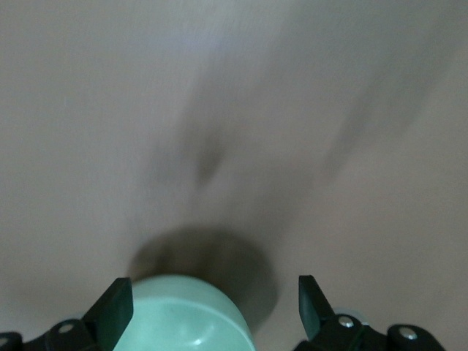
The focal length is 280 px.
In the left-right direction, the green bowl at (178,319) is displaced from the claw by 4.0 cm to the left.
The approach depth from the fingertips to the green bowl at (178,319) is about 7.7 cm.
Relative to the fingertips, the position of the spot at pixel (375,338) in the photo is lower.
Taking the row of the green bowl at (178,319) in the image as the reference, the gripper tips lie above it.
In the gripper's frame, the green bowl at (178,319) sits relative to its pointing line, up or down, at 7.7 cm down.
